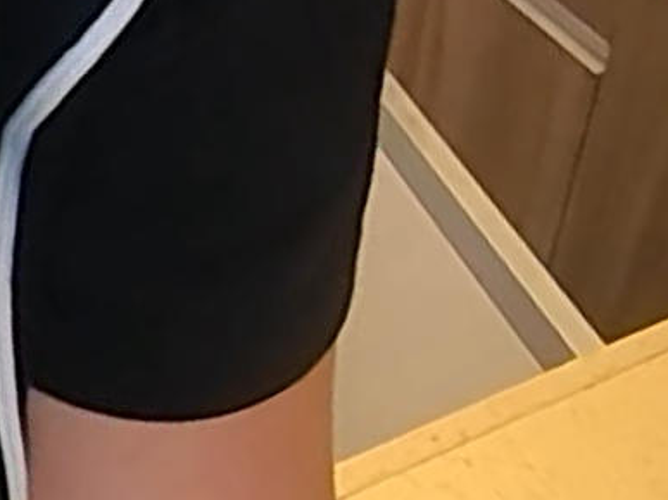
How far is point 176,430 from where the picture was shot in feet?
0.755

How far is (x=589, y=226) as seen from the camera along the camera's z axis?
1239 millimetres

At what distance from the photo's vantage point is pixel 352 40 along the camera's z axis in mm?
216

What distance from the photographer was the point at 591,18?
1.169 meters

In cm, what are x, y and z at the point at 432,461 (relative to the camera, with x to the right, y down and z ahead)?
(4.4, 9.3, 56.9)

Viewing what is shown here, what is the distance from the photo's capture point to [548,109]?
4.107ft

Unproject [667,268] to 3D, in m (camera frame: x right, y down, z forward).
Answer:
(0.305, 0.016, 1.155)

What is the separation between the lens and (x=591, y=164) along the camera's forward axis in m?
1.217

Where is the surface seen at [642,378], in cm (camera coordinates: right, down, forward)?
(15.0, 6.2, 61.7)

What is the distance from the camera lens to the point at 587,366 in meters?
0.625

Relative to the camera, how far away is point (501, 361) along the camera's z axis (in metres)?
0.857

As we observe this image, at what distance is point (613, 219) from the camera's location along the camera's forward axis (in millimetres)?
1205
